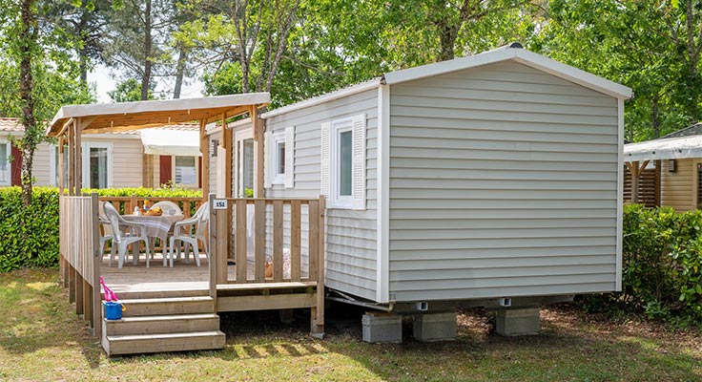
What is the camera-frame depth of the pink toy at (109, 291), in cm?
769.3
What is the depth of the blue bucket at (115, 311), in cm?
744.5
